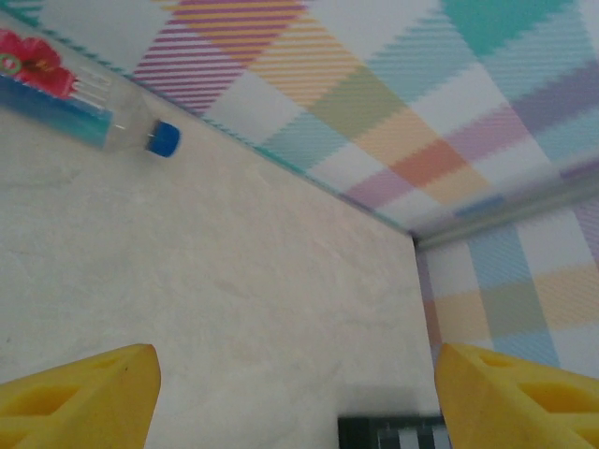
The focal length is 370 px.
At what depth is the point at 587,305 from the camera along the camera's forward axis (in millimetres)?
548

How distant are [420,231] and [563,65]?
395 mm

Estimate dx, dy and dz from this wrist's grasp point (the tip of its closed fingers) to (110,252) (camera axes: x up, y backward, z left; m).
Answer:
(0.013, -0.210, 0.153)

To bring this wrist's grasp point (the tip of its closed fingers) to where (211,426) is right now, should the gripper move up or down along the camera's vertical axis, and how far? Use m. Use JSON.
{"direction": "down", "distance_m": 0.137}

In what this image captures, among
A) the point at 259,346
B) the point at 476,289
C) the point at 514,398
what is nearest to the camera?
the point at 514,398

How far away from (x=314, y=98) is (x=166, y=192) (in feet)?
0.66

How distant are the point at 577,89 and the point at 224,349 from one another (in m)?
0.49

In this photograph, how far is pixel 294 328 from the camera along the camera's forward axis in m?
0.42

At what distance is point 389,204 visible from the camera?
650 mm

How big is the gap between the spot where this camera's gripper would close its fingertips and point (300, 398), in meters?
0.33

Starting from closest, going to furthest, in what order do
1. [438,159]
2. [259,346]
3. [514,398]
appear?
[514,398], [259,346], [438,159]

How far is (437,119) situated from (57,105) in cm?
41.2

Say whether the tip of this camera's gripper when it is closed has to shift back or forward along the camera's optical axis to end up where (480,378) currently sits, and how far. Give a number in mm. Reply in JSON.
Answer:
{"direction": "back", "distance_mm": 20}

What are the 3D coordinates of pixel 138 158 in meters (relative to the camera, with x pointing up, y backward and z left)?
(0.065, -0.352, 0.149)

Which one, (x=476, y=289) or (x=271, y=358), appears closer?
(x=271, y=358)

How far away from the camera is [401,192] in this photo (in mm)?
617

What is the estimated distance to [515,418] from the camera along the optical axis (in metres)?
0.06

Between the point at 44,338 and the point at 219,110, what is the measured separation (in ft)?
0.99

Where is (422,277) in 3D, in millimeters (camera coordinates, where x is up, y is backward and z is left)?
(-105, -744, -260)

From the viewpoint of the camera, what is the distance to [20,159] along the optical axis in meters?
0.28

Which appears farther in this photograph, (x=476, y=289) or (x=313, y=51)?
(x=476, y=289)

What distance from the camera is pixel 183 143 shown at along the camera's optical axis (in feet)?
1.30

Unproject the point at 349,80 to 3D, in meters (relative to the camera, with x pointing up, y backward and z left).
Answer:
(0.162, -0.409, -0.062)

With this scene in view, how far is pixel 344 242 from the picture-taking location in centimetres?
54.5

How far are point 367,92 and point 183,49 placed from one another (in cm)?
20.6

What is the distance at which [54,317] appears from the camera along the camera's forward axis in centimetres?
26.0

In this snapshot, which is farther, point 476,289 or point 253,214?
point 476,289
